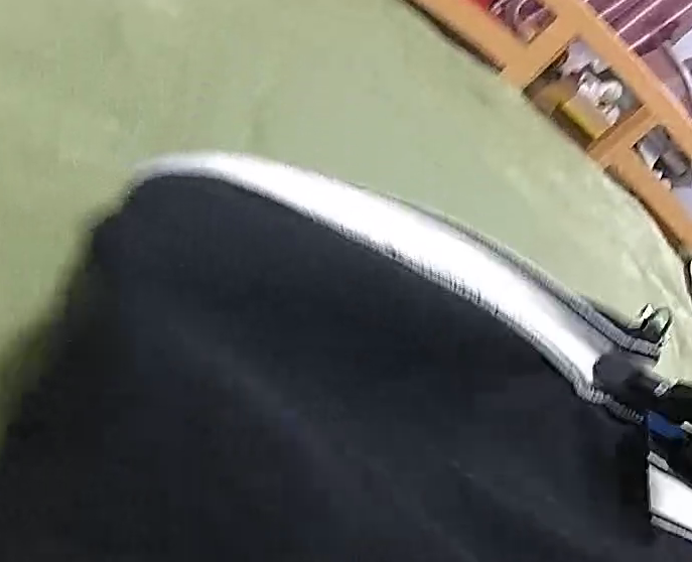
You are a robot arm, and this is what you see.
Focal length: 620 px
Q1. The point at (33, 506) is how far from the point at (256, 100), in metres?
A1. 0.357 m

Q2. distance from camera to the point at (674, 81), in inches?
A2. 84.7 in

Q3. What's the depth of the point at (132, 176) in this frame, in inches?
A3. 11.4 in

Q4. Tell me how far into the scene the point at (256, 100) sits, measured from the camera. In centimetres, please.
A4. 43.9 cm

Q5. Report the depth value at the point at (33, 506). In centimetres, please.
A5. 13.5 cm

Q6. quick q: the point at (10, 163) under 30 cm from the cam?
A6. Yes

